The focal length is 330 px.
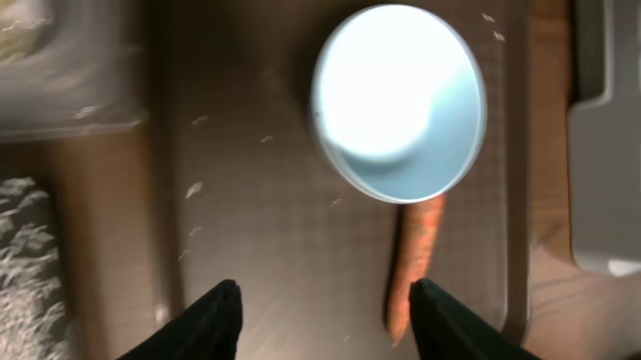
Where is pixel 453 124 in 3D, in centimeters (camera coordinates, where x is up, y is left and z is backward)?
(4.1, -9.6, -23.8)

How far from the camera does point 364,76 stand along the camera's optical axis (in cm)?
23.6

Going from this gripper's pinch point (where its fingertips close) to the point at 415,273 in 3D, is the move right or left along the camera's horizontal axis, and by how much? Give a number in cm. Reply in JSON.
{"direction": "right", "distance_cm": 6.9}

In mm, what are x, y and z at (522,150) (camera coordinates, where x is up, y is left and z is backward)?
(27, -182, -294)

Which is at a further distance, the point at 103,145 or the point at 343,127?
the point at 343,127

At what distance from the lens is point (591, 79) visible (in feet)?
1.014

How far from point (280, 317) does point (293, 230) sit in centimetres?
6.1

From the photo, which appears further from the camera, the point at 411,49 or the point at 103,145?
the point at 411,49

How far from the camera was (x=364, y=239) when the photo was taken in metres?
0.245

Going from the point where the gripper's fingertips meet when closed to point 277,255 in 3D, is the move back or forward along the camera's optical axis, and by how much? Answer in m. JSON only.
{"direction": "forward", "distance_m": 0.127}

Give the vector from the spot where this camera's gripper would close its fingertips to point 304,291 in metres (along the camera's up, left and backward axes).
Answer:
(-0.045, 0.012, -0.135)

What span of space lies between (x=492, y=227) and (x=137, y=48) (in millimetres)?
303

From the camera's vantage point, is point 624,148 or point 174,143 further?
point 624,148

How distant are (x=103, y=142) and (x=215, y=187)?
2.63 inches

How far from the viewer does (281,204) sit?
0.221 m

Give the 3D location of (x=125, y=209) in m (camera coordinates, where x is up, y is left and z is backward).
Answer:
(-0.017, 0.115, -0.189)

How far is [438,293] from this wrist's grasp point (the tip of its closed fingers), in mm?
34

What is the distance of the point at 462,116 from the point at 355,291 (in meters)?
0.151

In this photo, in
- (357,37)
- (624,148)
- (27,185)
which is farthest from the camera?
(624,148)

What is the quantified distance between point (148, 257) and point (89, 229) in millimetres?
35

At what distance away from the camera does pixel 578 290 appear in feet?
1.125

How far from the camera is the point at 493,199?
0.290 metres

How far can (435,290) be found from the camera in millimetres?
82

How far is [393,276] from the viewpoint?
25.5cm

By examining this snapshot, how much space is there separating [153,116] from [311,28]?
0.119m

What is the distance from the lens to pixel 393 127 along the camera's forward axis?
0.815ft

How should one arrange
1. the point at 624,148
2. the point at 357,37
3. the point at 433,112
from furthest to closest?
the point at 624,148
the point at 433,112
the point at 357,37
